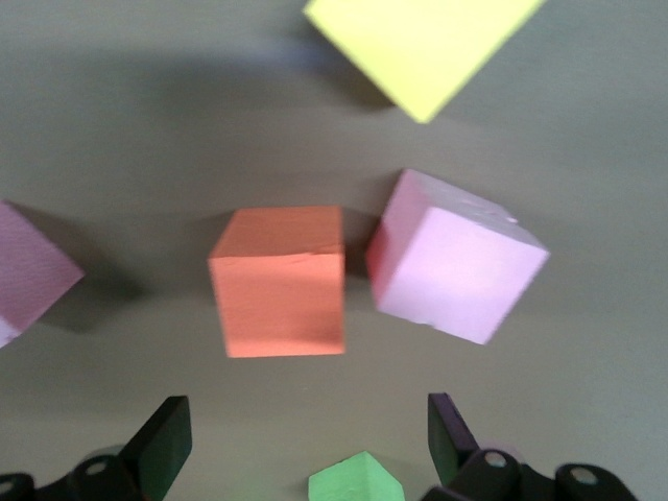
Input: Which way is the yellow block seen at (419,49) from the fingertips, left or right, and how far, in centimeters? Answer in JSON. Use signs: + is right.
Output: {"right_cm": 4.0}
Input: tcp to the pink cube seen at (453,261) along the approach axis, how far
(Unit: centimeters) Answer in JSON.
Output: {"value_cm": 2.5}
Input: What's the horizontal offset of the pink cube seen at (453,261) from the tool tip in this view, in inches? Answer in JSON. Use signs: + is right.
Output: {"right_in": 2.5}
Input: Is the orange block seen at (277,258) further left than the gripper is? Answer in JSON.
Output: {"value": true}
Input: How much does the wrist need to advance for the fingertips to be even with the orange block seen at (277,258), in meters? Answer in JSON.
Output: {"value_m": 0.025}
